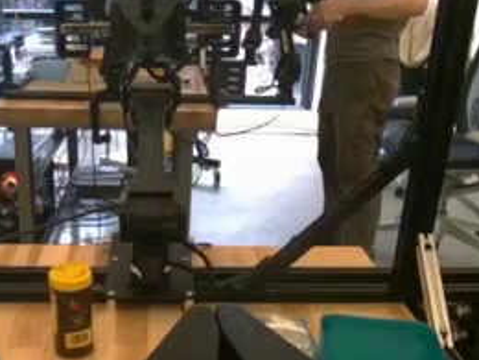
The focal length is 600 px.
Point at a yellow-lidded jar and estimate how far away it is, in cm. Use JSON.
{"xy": [70, 277], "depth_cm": 68.6}
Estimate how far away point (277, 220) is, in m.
3.086
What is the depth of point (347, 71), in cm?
183.7
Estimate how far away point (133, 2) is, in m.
0.550
